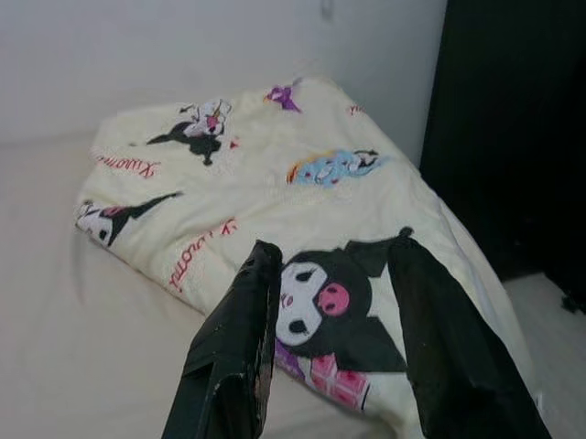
### Nearer to camera: the surface at (48, 123), or the black-and-pink cartoon character near (334, 306)?
the black-and-pink cartoon character near (334, 306)

### Let me check the distance from the black-and-pink cartoon character near (334, 306) to the surface at (126, 117).
around 30.2 inches

### Find the difference in distance from the camera, the surface at (175, 33) versus the surface at (85, 352).
around 15.4 inches

### please estimate depth for the surface at (24, 191)
around 32.2 inches

### What is the depth value of the surface at (173, 45)?
around 36.6 inches

